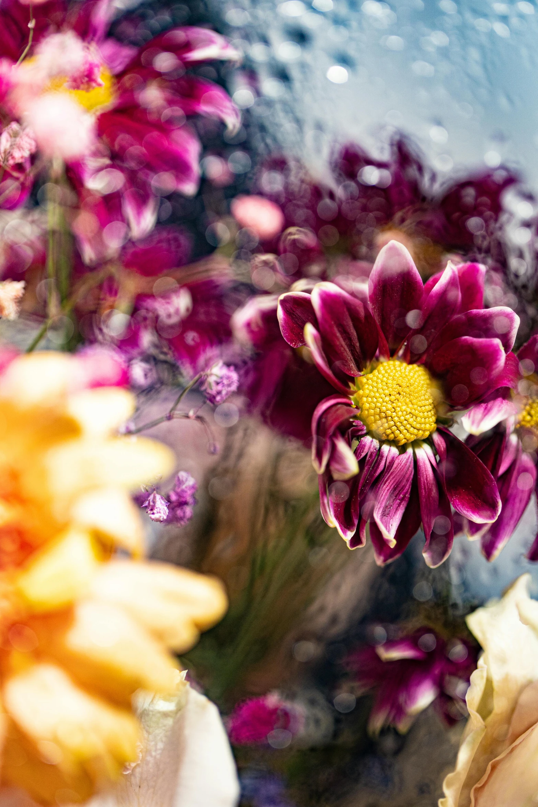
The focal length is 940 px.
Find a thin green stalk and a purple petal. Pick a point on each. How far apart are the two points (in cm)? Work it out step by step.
Thin green stalk: at (52, 248), depth ≈ 19.2 cm
Purple petal: at (433, 510), depth ≈ 15.9 cm
Difference across the image ≈ 8.7 cm
Depth difference = 19.2 - 15.9 = 3.3 cm
Straight-line distance = sqrt(difference across the image^2 + depth difference^2) = sqrt(8.7^2 + 3.3^2) = 9.3 cm
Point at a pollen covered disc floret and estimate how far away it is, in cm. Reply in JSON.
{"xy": [397, 402], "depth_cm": 16.2}
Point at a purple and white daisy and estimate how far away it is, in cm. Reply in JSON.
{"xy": [402, 399], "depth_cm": 16.2}
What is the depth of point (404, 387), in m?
0.163
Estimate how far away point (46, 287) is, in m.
0.188
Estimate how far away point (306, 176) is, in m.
0.203
